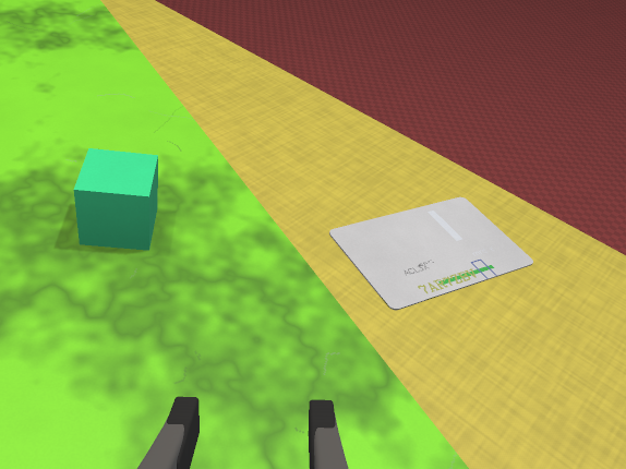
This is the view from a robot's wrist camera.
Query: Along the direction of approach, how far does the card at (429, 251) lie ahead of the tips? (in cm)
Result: 13.1 cm
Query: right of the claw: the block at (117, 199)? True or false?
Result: false
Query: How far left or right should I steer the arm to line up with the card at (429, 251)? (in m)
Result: right 0.074 m
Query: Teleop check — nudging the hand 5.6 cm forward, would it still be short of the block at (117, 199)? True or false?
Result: true
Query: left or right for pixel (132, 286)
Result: left
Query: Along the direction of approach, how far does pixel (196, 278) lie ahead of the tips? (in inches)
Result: 3.6 in
